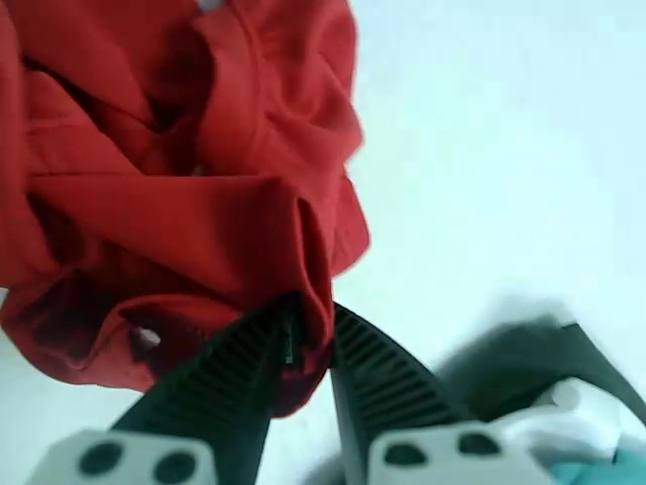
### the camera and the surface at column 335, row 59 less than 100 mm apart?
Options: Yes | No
No

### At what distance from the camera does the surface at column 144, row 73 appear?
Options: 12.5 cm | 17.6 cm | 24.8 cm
17.6 cm

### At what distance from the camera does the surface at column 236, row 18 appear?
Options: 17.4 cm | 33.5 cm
17.4 cm

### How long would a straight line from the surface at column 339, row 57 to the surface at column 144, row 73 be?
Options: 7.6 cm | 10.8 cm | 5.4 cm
7.6 cm

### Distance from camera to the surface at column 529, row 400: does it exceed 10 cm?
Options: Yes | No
Yes

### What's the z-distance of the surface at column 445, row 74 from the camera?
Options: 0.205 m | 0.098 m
0.205 m

